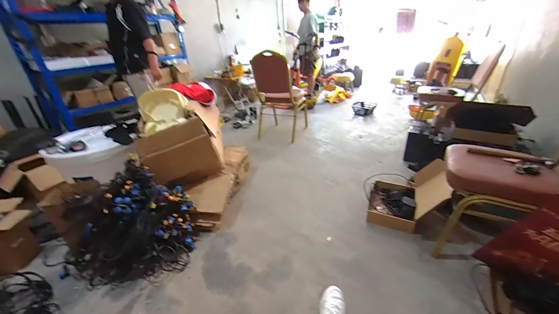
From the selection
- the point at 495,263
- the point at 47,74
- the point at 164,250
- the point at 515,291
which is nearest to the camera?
the point at 515,291

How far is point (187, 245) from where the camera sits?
127.6cm

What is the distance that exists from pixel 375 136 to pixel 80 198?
7.560 feet

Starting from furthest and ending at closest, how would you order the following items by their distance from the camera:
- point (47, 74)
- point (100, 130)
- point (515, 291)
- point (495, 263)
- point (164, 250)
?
point (47, 74), point (100, 130), point (164, 250), point (495, 263), point (515, 291)

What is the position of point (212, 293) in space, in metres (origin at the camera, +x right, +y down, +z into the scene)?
(-0.302, 0.612, 1.085)

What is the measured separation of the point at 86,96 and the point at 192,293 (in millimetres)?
2083

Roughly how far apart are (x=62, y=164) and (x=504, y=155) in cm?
221.7

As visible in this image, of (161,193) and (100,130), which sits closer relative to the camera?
(161,193)

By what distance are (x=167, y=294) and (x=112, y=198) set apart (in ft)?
1.716

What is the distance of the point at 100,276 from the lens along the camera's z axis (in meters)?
1.180

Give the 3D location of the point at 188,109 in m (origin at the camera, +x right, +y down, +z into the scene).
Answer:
(-0.534, -0.278, 1.419)

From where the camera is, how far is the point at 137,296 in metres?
1.085

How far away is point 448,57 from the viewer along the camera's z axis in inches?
86.48

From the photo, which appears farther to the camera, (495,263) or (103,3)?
(103,3)

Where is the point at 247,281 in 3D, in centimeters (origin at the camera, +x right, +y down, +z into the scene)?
(-14.9, 58.5, 113.0)

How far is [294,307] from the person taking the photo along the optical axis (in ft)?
3.327

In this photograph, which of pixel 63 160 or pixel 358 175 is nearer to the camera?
pixel 63 160

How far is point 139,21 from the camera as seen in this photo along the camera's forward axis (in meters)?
1.924

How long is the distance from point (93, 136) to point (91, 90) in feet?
3.599

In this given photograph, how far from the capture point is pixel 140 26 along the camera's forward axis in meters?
1.914

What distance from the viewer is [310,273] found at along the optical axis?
1.153m

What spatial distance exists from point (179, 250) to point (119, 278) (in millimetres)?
297

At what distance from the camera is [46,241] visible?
1456 millimetres
